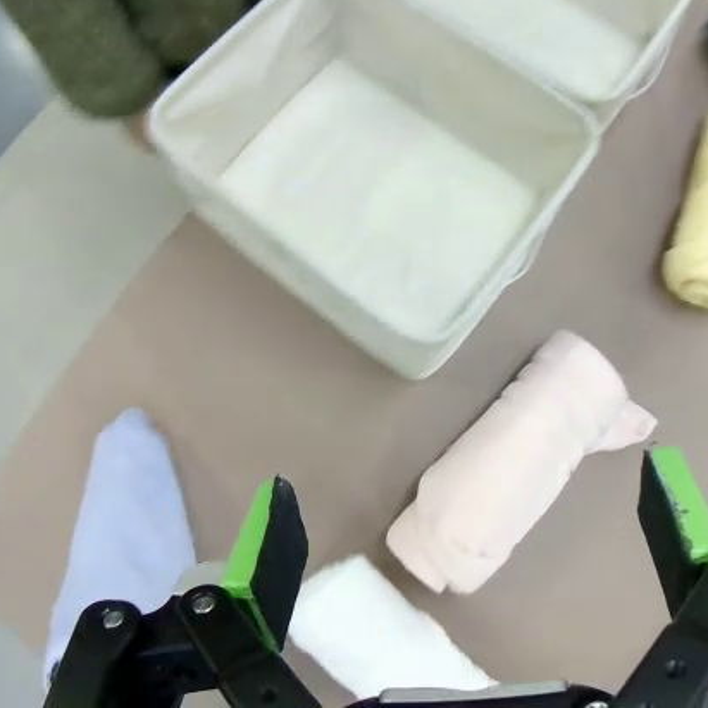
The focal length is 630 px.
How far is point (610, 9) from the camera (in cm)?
59.7
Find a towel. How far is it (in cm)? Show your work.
Location: (564, 410)
Edge pixels: (404, 562), (616, 373)
Apparent span = sqrt((616 - 404)^2 + (562 - 373)^2) = 284 px
Actual span ≈ 21.6 cm
Distance from the camera = focal length * actual span / apparent span = 630 * 21.6 / 284 = 47.9 cm
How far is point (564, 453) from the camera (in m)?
0.452
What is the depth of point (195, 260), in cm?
54.4
